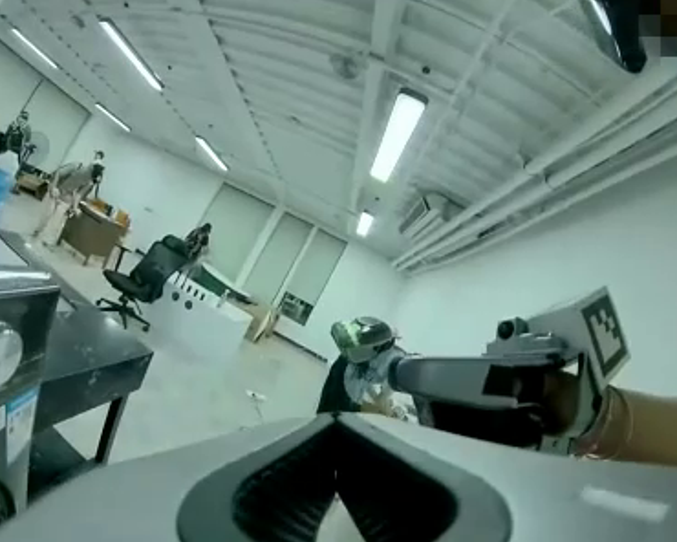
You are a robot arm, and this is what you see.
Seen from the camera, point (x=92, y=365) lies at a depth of 0.53 metres.
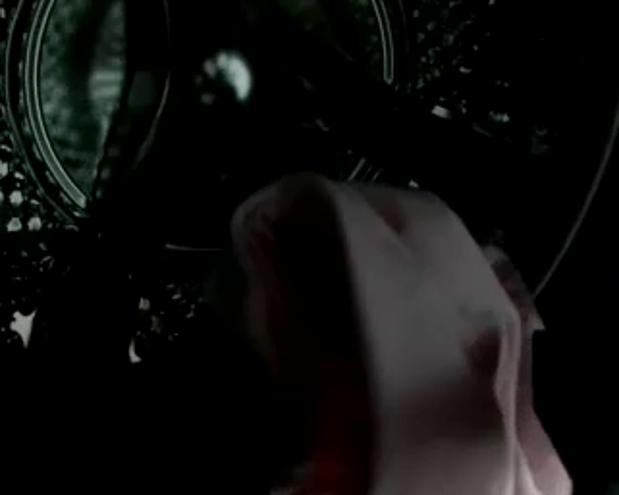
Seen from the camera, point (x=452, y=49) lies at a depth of 0.27 metres.
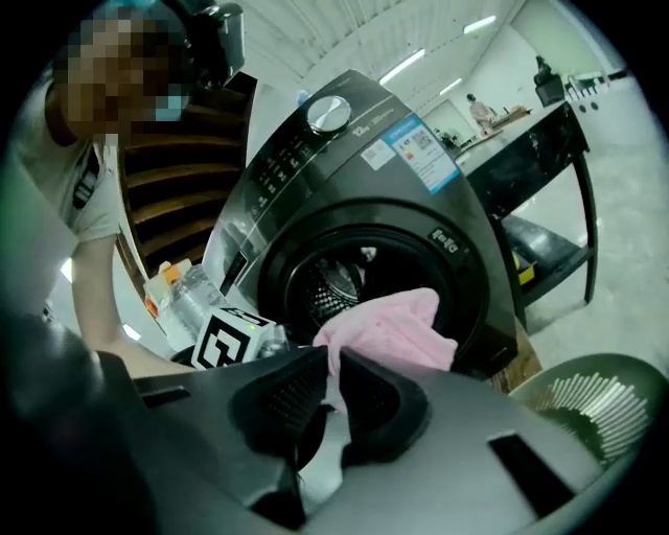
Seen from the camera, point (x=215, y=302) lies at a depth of 0.70 metres.
